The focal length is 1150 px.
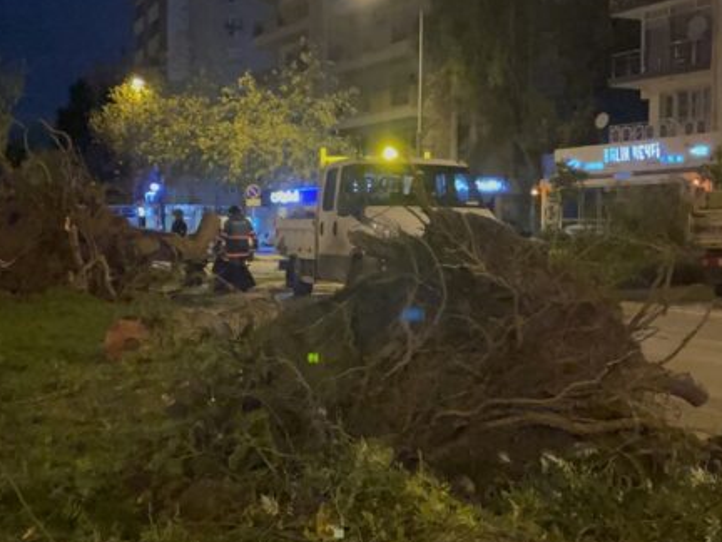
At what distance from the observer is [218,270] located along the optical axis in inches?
770

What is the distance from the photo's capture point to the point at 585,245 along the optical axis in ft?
22.8

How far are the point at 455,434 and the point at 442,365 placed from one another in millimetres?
345

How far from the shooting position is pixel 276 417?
556 centimetres

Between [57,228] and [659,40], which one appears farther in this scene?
[659,40]

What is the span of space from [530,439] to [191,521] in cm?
174

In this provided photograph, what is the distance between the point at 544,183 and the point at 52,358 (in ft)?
79.8

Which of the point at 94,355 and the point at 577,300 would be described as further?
the point at 94,355

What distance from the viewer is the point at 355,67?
188ft

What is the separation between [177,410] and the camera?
19.6ft

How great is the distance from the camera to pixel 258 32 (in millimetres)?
68342

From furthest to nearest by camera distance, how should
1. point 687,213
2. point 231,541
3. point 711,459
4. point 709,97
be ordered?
point 709,97
point 687,213
point 711,459
point 231,541

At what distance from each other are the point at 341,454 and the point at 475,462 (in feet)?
2.70

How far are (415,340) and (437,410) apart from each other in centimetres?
40

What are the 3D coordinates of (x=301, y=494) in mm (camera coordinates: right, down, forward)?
(-259, 975, 5010)

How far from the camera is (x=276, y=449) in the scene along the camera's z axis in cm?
533

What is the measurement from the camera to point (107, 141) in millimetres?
53621

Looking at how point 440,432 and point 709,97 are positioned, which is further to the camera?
point 709,97

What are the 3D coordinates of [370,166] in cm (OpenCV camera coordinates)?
(13, -149, 1631)

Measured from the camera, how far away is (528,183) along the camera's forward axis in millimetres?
41923

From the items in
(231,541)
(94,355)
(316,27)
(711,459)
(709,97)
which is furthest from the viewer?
(316,27)

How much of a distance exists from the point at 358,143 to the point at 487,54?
16897mm

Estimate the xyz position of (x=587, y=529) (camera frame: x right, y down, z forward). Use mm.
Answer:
(982, 1120, 4992)
